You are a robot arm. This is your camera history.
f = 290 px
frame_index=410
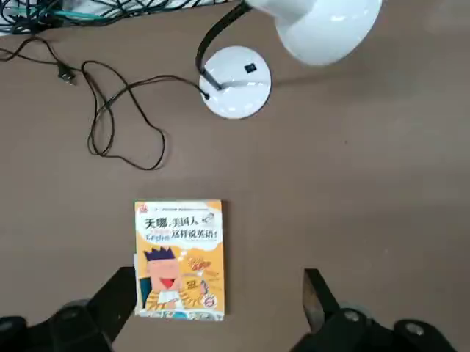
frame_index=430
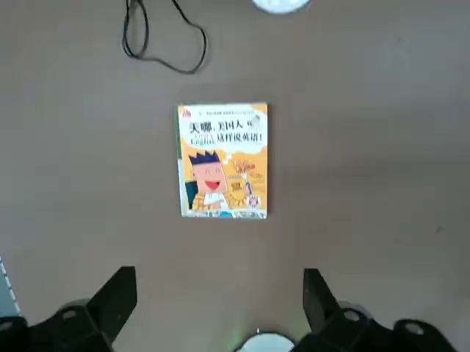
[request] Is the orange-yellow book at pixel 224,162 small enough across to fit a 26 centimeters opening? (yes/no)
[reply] yes
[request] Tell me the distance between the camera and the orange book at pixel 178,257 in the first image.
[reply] approx. 56.6 centimeters
